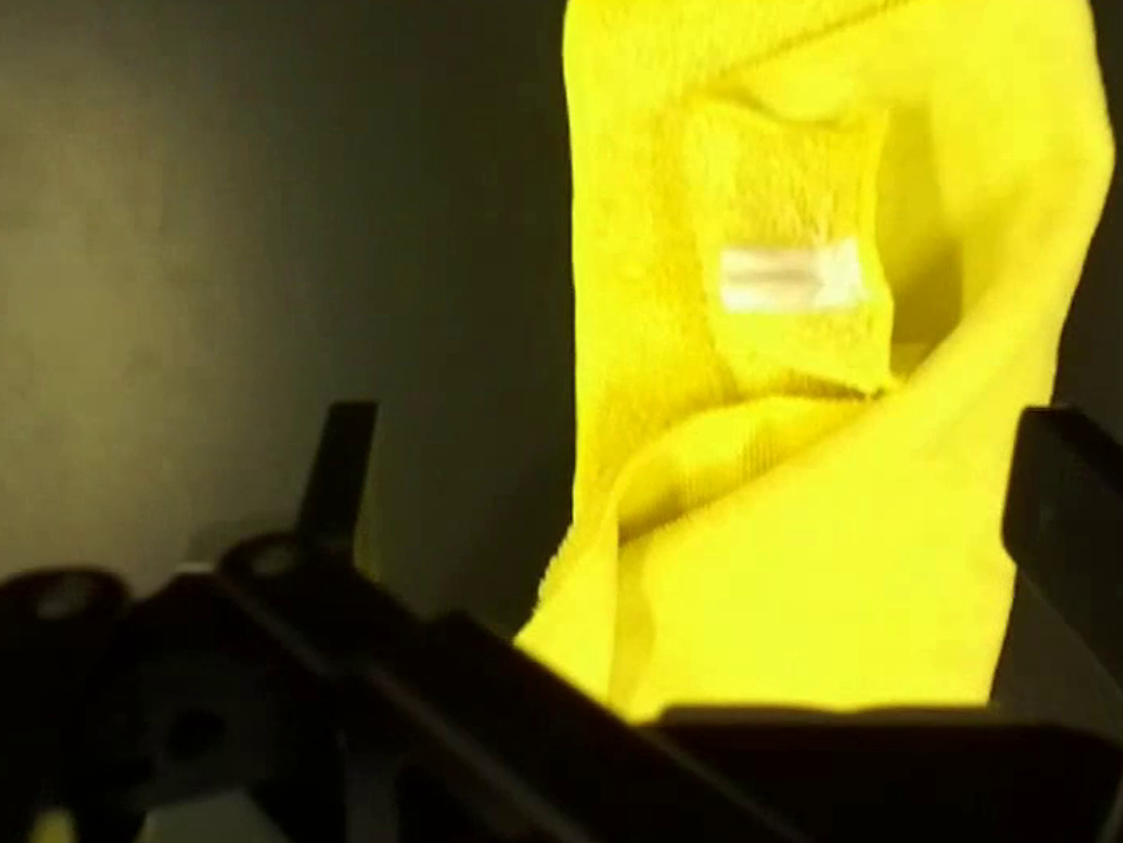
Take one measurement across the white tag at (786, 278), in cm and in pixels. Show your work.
True span ≈ 3.7 cm
Opposite edges: (721, 284), (862, 273)
Span in the image = sqrt((862 - 721)^2 + (284 - 273)^2) = 141 px
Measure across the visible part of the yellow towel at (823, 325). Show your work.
True span ≈ 12.7 cm
Opposite edges: (577, 307), (1056, 342)
Span in the image = sqrt((1056 - 577)^2 + (342 - 307)^2) = 480 px
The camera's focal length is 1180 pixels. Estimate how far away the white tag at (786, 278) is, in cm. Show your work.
Distance = focal length * true span / span in the image = 1180 * 3.7 / 141 = 31.0 cm
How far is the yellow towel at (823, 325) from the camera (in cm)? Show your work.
Distance = focal length * true span / span in the image = 1180 * 12.7 / 480 = 31.2 cm
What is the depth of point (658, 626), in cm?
33.1
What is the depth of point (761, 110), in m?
0.322
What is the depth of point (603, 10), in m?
0.332
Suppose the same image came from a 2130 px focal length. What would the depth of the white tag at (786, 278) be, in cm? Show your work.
Distance = focal length * true span / span in the image = 2130 * 3.7 / 141 = 55.9 cm
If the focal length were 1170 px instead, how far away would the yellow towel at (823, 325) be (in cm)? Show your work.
Distance = focal length * true span / span in the image = 1170 * 12.7 / 480 = 31.0 cm
